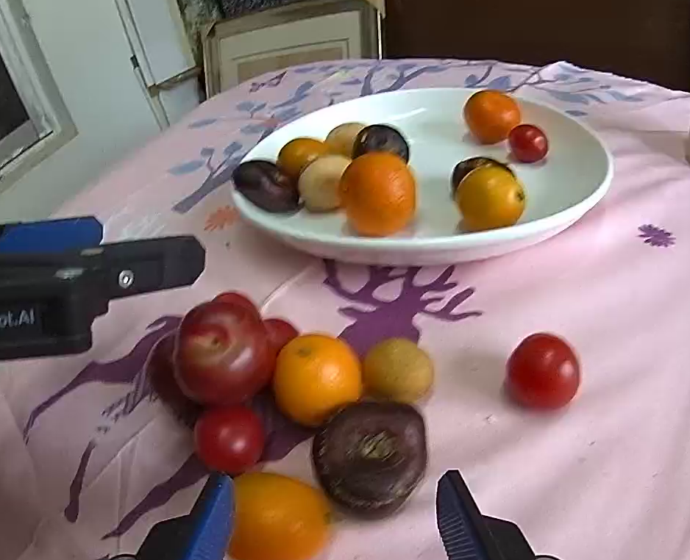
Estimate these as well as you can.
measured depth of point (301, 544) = 4.8 inches.
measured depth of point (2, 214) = 39.9 inches.
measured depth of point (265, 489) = 5.2 inches.
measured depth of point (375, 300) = 9.1 inches.
